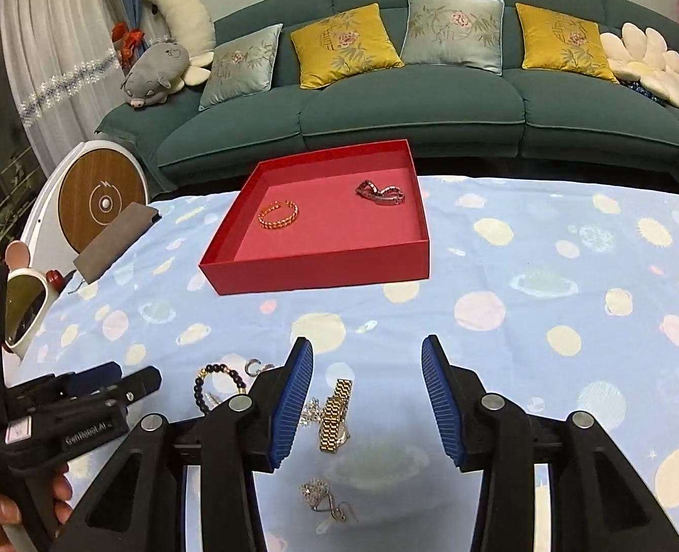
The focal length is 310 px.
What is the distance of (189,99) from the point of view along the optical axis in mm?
1244

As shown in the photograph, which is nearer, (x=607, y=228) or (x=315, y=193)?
(x=607, y=228)

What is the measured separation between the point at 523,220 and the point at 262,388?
354 millimetres

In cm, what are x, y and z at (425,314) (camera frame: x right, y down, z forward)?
(7.8, 3.5, 27.3)

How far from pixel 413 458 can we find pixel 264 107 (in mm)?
1149

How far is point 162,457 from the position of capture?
59mm

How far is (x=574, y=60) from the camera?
715mm

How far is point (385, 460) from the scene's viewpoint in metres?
0.194

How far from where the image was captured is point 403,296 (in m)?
0.293

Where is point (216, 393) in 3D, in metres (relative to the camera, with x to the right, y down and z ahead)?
(-0.116, 0.109, 0.261)

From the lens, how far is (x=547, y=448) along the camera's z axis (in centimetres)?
6.0

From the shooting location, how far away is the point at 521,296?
0.258 metres

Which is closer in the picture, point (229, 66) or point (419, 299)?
point (419, 299)

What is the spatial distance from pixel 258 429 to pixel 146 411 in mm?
275

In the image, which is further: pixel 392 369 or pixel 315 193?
pixel 315 193

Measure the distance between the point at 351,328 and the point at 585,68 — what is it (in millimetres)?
1313

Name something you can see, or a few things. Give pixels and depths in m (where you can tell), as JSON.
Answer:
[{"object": "gold bangle", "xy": [278, 216]}, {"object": "dark bead bracelet", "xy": [213, 379]}, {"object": "gold watch band", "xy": [335, 413]}, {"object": "red tray", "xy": [314, 269], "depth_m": 0.302}, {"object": "teal sofa", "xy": [416, 100], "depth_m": 0.796}, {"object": "silver earring", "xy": [323, 495], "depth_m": 0.183}]

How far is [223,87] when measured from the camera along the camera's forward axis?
3.891 feet
